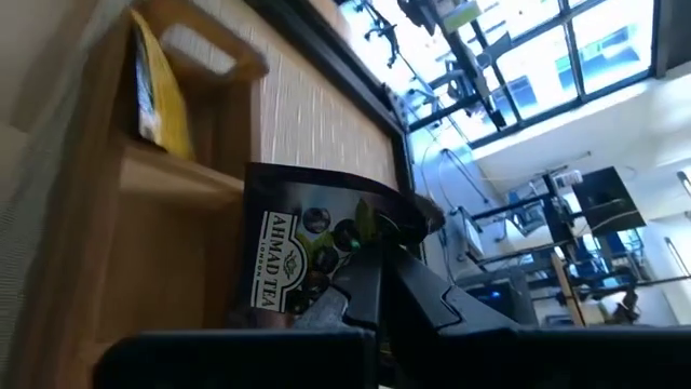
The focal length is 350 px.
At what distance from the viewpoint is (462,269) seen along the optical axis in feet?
11.013

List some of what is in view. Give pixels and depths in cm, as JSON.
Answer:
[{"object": "yellow sachet", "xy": [146, 86], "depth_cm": 15.3}, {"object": "dark tea sachet", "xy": [308, 254], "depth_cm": 11.6}]

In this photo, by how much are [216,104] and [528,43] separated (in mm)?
4570

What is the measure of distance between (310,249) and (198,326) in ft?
0.367

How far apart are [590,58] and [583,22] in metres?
0.495

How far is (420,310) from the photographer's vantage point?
65mm

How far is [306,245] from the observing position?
0.382ft

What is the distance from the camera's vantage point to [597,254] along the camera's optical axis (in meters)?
3.060

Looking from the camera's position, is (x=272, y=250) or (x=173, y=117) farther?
(x=173, y=117)

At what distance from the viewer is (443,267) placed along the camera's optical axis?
2.980 m

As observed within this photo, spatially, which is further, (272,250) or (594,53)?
(594,53)

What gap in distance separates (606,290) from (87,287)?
11.127ft

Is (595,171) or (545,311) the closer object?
(545,311)

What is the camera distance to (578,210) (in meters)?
2.910

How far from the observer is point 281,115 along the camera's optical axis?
0.323 m

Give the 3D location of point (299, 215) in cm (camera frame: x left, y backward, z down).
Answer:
(1.8, -11.8, 0.7)

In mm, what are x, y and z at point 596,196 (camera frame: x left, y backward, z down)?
(-2049, -2929, 4)

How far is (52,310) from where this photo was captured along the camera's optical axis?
11.9 cm
